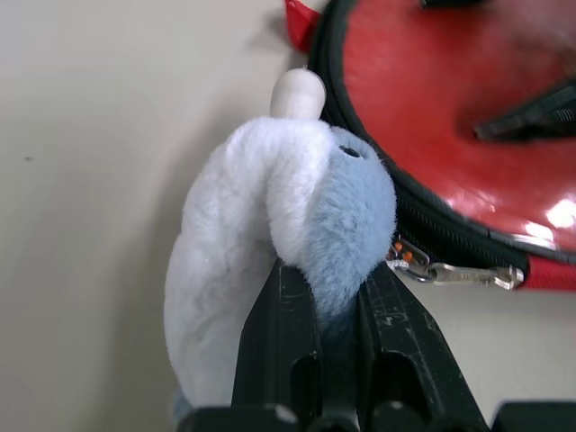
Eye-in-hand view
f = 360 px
Question: Is pixel column 300, row 16 in excess of 30 centimetres from the lens? (Y/N)
Answer: N

Question: Is the small metal clip seen at column 454, row 273 in excess of 5 centimetres from the lens? (Y/N)
Answer: Y

Question: Is pixel column 97, row 369 in excess of 26 centimetres from the lens? (Y/N)
Answer: N

